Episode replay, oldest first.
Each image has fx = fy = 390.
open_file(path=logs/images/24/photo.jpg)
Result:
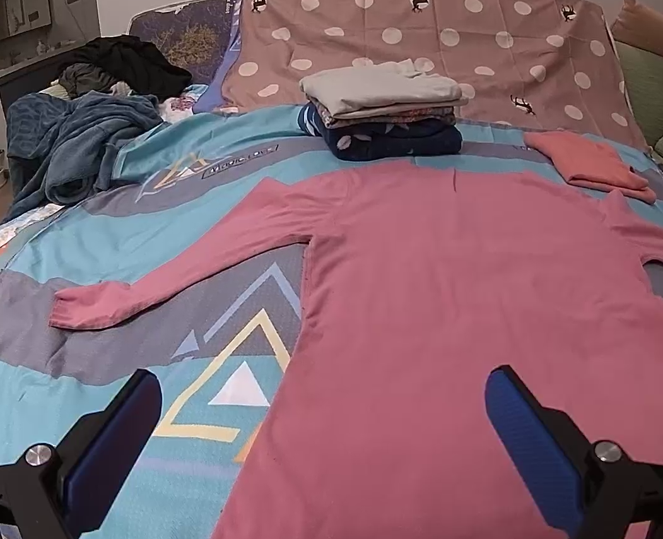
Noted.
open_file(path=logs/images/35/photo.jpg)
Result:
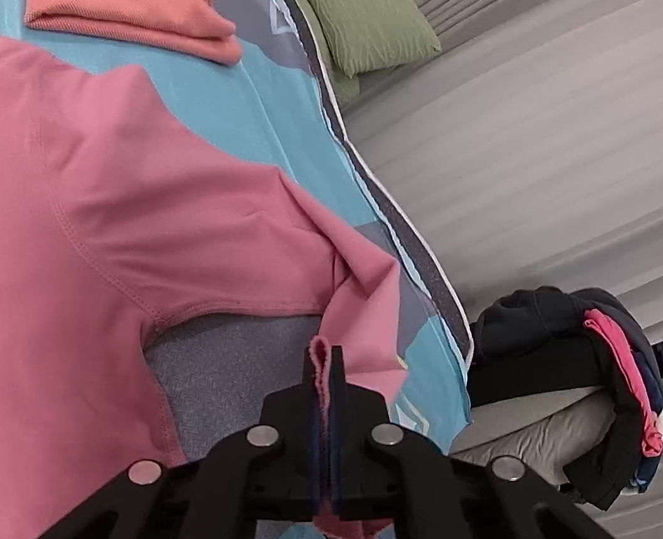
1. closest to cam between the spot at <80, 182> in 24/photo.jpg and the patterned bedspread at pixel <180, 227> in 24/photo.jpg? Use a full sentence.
Between the spot at <80, 182> in 24/photo.jpg and the patterned bedspread at pixel <180, 227> in 24/photo.jpg, the one closer to the camera is the patterned bedspread at pixel <180, 227> in 24/photo.jpg.
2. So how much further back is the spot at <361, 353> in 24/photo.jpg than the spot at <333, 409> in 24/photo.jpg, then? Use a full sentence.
The distance from the camera to the spot at <361, 353> in 24/photo.jpg exceeds that to the spot at <333, 409> in 24/photo.jpg by 3.6 centimetres.
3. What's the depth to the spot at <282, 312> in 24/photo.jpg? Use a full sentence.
Looking through the camera, the spot at <282, 312> in 24/photo.jpg is about 31.0 centimetres away.
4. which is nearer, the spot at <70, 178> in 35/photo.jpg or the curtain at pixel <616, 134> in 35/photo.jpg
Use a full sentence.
Between the spot at <70, 178> in 35/photo.jpg and the curtain at pixel <616, 134> in 35/photo.jpg, the one that comes first in depth is the spot at <70, 178> in 35/photo.jpg.
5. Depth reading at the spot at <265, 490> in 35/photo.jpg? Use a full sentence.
The z-distance from the camera to the spot at <265, 490> in 35/photo.jpg is 6.7 centimetres.
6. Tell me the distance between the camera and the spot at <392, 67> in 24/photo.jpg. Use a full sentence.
The distance between the lens and the spot at <392, 67> in 24/photo.jpg is 63.2 centimetres.
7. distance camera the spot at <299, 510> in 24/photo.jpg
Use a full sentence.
The distance between the camera and the spot at <299, 510> in 24/photo.jpg comes out to 17.9 centimetres.
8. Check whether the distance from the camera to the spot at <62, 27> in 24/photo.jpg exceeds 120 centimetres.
Yes
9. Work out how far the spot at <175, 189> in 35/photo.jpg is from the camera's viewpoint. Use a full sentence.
Relative to the camera, the spot at <175, 189> in 35/photo.jpg sits at a depth of 19.2 centimetres.
